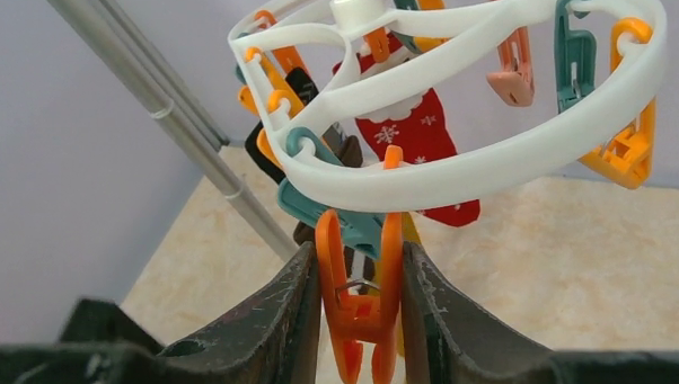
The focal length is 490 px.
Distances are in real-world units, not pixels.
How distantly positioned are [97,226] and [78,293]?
0.362ft

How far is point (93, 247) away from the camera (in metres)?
0.834

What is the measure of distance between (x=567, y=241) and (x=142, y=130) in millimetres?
715

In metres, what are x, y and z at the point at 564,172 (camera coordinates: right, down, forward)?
(0.315, -0.027, 0.657)

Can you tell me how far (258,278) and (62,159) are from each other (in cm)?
35.2

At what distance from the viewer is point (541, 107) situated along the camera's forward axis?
0.595 metres

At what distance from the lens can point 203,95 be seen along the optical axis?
35.71 inches

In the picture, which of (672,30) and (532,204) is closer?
(672,30)

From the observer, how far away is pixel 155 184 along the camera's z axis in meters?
0.915

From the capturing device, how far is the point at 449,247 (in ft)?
2.165

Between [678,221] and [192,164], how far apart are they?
2.696ft

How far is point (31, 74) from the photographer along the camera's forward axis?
72.2 cm

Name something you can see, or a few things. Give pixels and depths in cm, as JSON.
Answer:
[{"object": "orange clip", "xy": [359, 324], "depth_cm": 13.6}]

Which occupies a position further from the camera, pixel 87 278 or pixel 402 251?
pixel 87 278

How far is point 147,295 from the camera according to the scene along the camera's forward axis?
2.692ft

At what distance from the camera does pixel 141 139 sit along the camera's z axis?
88.1 centimetres

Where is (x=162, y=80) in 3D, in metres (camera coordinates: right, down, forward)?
(-0.308, -0.197, 0.879)

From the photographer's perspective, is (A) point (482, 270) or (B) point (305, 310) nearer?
(B) point (305, 310)
